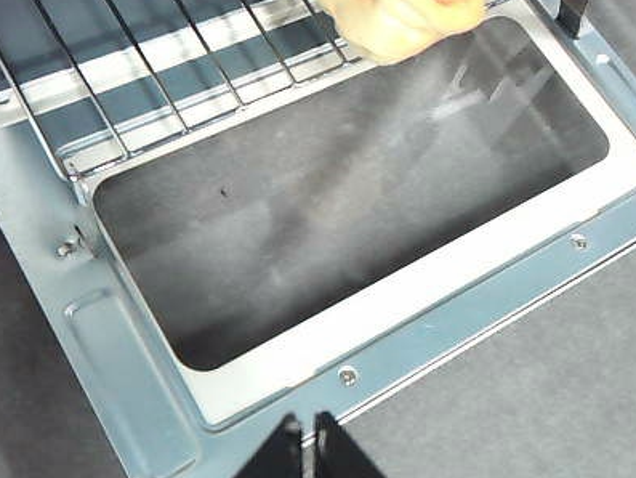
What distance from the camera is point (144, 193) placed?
0.329 m

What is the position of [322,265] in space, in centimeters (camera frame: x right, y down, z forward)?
(0.2, 1.2, 33.1)

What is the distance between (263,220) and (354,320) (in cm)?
7.8

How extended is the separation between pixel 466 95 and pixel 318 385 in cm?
19.5

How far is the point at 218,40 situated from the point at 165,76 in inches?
1.07

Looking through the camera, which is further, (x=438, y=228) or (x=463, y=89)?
(x=463, y=89)

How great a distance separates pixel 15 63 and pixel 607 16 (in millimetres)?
330

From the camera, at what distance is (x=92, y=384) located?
9.88 inches

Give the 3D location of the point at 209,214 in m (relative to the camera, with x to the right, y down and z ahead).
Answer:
(-0.050, -0.011, 0.331)

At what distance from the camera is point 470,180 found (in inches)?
14.42

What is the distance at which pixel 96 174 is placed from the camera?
0.284 metres

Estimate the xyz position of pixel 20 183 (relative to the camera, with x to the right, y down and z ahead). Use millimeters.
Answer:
(-114, -21, 278)

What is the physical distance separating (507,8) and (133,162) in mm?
225

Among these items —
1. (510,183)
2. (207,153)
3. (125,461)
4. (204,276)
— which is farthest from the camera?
(510,183)

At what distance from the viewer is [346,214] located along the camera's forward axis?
34.4 centimetres

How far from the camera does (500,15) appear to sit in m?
0.387

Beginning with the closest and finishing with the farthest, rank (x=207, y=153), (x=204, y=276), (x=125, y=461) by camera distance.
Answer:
1. (x=125, y=461)
2. (x=204, y=276)
3. (x=207, y=153)

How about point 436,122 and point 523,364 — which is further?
point 436,122

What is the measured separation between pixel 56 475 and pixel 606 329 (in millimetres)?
251

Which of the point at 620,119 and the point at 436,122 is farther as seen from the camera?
the point at 436,122

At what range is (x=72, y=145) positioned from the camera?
0.285 m

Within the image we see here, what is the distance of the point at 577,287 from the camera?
353mm

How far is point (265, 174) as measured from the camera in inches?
13.58
